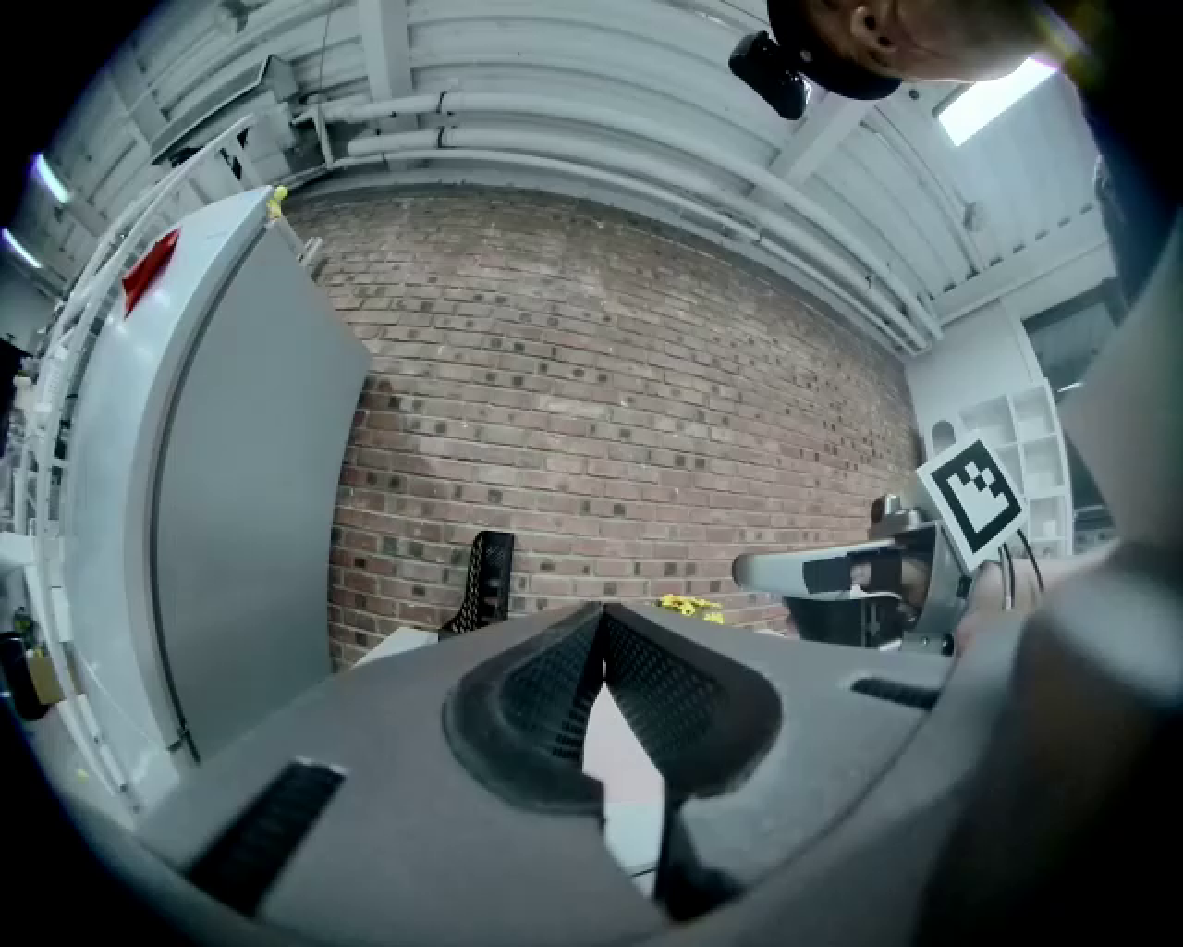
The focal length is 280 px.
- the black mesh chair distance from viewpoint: 69.3 centimetres
